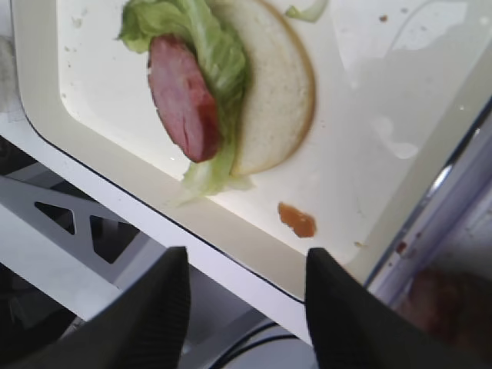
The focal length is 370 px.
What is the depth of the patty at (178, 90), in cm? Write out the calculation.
Real size ≈ 6.0 cm
Opposite edges: (154, 38), (210, 158)
Apparent size = √((210 − 154)² + (158 − 38)²) = 132 px
Depth = focal length × real size ÷ apparent size = 370 × 6.0 ÷ 132 = 16.8 cm
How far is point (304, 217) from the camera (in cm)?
20.7
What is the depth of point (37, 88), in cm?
25.8
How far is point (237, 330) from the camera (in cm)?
40.6
